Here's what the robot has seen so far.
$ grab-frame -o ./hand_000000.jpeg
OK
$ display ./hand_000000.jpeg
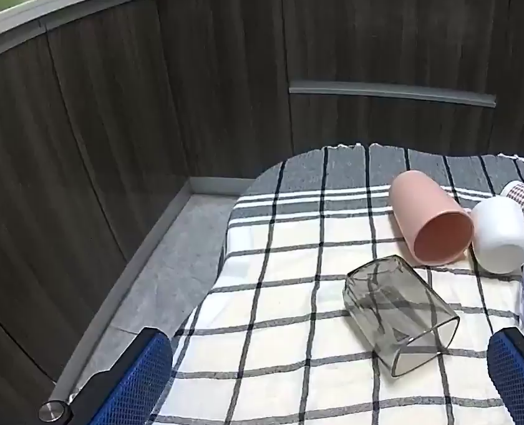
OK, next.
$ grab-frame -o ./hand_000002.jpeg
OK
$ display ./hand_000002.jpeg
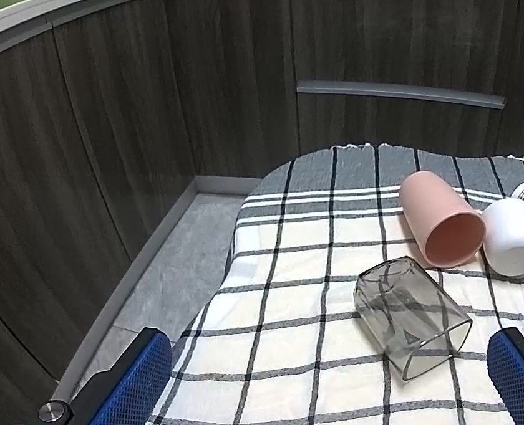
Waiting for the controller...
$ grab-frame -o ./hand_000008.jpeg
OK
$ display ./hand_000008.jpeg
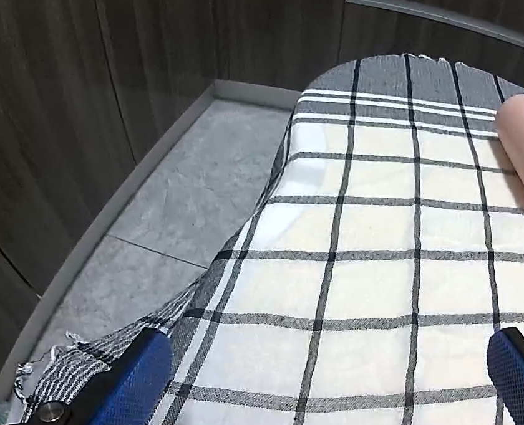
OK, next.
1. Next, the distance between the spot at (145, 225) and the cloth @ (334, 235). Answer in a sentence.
The 3D distance between the spot at (145, 225) and the cloth @ (334, 235) comes to 755 mm.
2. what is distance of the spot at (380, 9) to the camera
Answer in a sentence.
Along the camera's viewing axis, the spot at (380, 9) is 853 mm out.
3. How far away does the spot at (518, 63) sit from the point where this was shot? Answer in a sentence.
From the viewpoint of this photo, the spot at (518, 63) is 779 mm away.
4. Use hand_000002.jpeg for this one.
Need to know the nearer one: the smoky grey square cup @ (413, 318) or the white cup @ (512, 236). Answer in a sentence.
When the smoky grey square cup @ (413, 318) and the white cup @ (512, 236) are compared by distance to the camera, the closer is the smoky grey square cup.
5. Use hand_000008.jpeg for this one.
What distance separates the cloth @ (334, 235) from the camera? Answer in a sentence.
The z-distance from the camera to the cloth @ (334, 235) is 270 mm.
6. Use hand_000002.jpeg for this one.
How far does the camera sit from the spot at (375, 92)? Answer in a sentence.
In camera coordinates, the spot at (375, 92) has a depth of 1001 mm.
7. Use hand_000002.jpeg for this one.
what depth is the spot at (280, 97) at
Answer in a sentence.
The distance from the camera to the spot at (280, 97) is 1106 mm.
